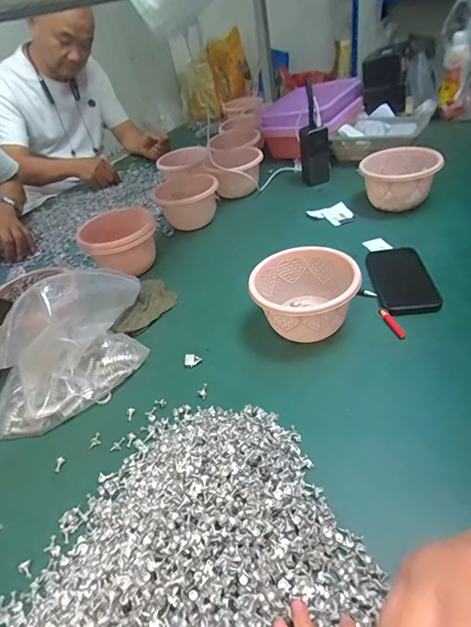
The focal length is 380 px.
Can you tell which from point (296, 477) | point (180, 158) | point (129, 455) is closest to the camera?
point (296, 477)

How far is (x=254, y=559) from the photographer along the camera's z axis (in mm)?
336

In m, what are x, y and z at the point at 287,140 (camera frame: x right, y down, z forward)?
(0.144, -0.480, 1.056)

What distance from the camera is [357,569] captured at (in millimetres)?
323

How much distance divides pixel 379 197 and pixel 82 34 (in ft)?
3.159

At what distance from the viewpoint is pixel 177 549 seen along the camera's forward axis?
1.047 feet

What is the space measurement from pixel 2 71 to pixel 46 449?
1.216m

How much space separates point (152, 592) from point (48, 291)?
348 millimetres

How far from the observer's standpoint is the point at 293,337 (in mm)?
534

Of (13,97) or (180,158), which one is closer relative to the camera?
(180,158)

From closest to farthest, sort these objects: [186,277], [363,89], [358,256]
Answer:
[358,256] → [186,277] → [363,89]

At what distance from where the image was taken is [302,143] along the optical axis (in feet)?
2.904

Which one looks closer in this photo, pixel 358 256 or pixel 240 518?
pixel 240 518

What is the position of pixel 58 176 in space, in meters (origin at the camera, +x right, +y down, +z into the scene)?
(-0.536, -0.415, 1.151)

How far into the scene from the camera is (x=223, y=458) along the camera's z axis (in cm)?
37.0

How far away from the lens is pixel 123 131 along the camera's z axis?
1.414 meters

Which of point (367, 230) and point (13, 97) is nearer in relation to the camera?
point (367, 230)

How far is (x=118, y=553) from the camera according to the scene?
32.7cm

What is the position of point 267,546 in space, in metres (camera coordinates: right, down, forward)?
(0.029, 0.210, 0.342)

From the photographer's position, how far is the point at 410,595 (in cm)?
13.8

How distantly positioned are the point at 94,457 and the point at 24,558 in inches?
4.49

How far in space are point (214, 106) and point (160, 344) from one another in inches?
95.31

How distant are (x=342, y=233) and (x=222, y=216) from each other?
300 millimetres
